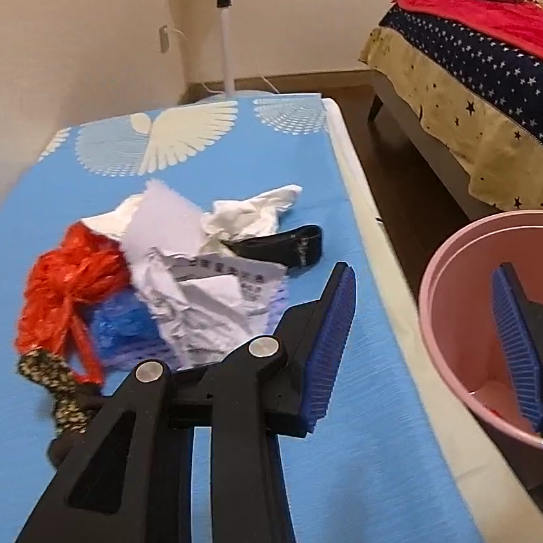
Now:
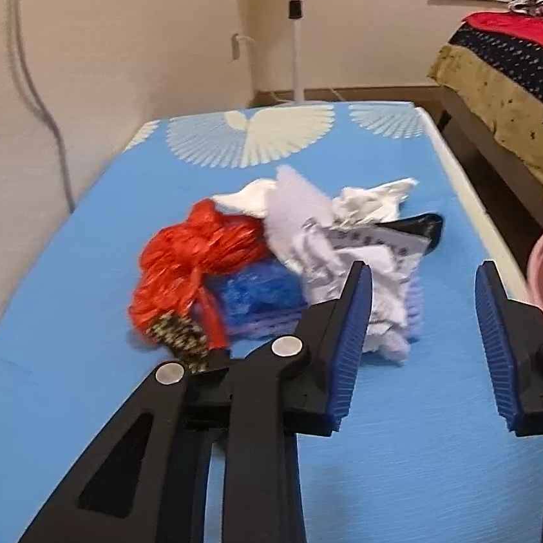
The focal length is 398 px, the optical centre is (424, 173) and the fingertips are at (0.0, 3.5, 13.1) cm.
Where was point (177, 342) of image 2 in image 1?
[45, 379]
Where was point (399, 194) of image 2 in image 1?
[280, 203]
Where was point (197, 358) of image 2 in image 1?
[66, 394]
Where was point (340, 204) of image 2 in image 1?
[209, 220]
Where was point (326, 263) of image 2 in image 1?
[167, 298]
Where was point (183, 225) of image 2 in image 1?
[57, 252]
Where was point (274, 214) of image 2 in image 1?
[130, 239]
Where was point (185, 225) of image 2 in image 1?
[58, 251]
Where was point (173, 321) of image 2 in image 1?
[41, 357]
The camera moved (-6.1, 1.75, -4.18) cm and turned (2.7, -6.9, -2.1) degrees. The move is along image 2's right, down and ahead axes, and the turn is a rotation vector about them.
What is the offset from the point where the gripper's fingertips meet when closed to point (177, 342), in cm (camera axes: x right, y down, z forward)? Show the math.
Match in image 1: (45, 379)
Lens distortion: too large to triangulate
Depth by eye ≈ 18.6 cm
Right of the camera ≈ -14.6 cm
Down from the camera ≈ 10.0 cm
Offset = (right, down, depth) - fingertips = (-14.6, 10.0, 18.6) - (0.0, 3.5, 13.1) = (-14.6, 6.5, 5.5) cm
Between the fingers? no
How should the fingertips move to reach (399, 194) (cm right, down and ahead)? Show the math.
Match in image 1: (280, 203)
Lens distortion: too large to triangulate
Depth by eye ≈ 38.1 cm
Right of the camera = (x - centre x) * depth / focal length = (399 - 424) * 38.1 / 398 = -2.4 cm
Down from the camera = (y - centre y) * depth / focal length = (194 - 173) * 38.1 / 398 = 2.0 cm
Offset = (right, down, depth) - fingertips = (-2.4, 2.0, 38.1) - (0.0, 3.5, 13.1) = (-2.4, -1.5, 25.0) cm
Between the fingers? no
